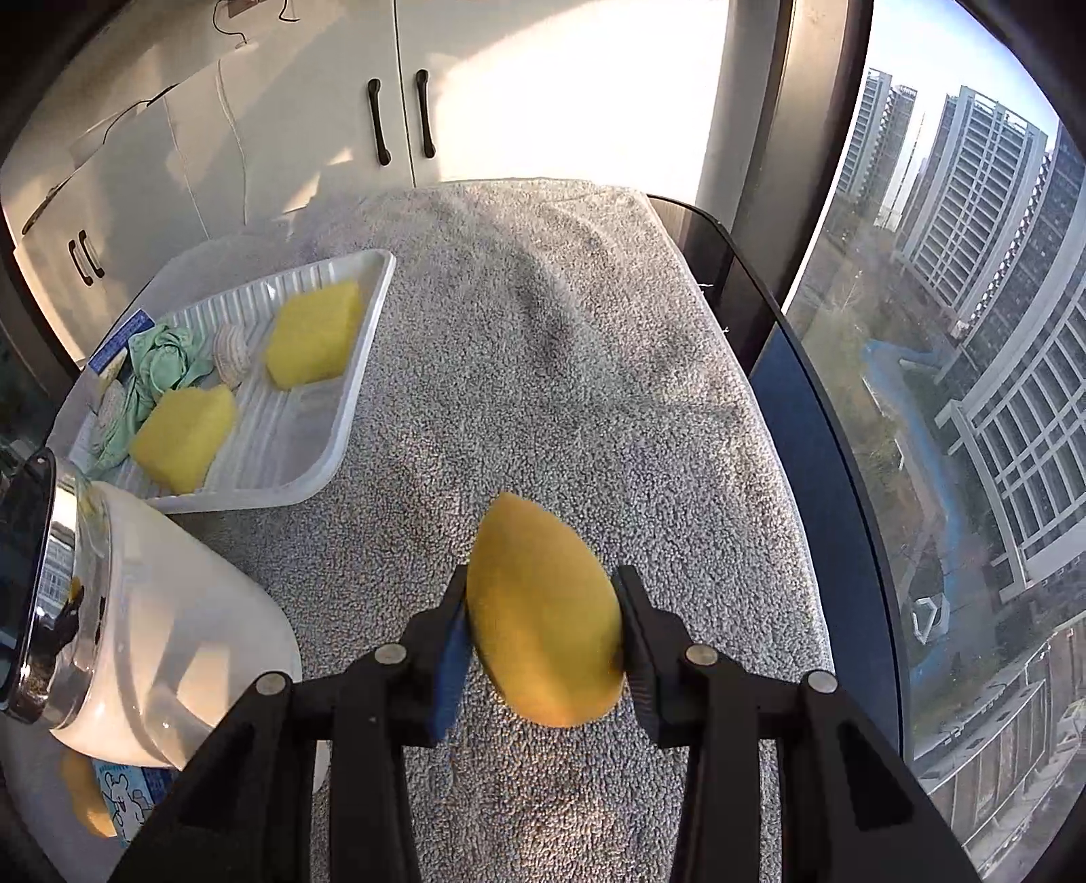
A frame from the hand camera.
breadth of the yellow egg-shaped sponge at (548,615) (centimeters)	3.6
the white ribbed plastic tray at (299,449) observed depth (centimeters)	18.7
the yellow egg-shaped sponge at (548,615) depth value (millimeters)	89
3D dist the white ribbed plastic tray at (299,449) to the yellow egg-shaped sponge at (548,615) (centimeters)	16.6
